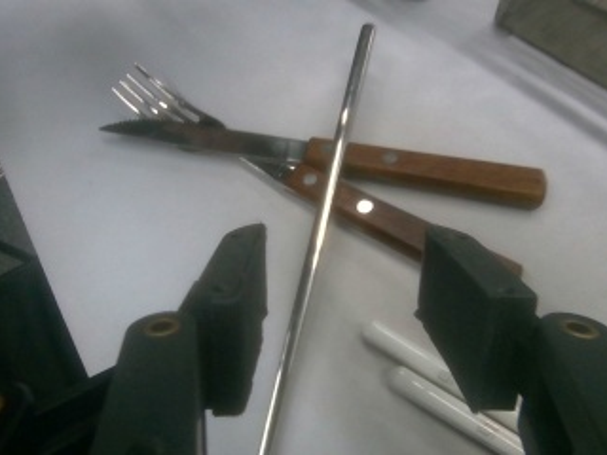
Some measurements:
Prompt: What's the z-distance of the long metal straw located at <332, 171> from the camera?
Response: 17.0 centimetres

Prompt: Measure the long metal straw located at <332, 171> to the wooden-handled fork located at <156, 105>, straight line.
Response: 11.0 centimetres

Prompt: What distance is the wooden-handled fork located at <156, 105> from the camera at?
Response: 21.8 centimetres

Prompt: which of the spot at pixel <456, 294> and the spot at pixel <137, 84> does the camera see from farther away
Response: The spot at pixel <137, 84>

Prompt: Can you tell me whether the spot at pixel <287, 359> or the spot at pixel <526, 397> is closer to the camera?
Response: The spot at pixel <526, 397>

